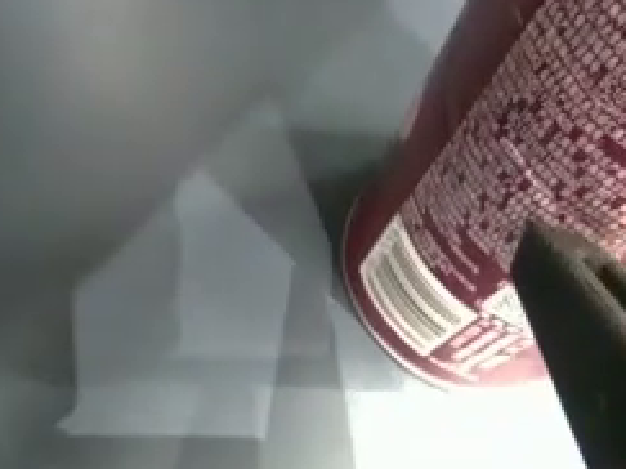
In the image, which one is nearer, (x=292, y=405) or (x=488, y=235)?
(x=488, y=235)

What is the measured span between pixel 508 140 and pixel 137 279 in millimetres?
102

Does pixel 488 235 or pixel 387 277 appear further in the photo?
pixel 387 277

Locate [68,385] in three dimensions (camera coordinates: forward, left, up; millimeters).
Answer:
(189, 57, -35)

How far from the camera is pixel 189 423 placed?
19.0 centimetres

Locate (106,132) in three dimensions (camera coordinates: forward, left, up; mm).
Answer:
(215, 53, 27)

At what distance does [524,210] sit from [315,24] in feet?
0.389

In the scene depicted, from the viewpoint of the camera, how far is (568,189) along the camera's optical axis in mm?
128

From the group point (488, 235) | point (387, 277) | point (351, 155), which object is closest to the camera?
point (488, 235)

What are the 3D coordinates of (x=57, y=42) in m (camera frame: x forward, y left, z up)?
(0.223, 0.069, 0.052)

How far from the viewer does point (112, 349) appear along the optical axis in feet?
0.636

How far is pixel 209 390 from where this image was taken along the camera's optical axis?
0.194m

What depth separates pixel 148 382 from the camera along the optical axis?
192 millimetres

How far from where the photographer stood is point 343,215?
0.217m

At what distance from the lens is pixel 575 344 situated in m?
0.119

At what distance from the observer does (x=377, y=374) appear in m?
0.202

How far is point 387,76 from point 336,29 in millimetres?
19

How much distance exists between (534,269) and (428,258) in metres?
0.035

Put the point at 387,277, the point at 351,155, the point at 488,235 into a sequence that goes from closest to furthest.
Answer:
the point at 488,235 → the point at 387,277 → the point at 351,155

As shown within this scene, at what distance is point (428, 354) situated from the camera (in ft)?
0.618

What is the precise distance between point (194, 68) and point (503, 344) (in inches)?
4.24

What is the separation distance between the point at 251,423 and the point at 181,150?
7.2 centimetres

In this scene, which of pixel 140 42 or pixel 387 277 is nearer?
pixel 387 277
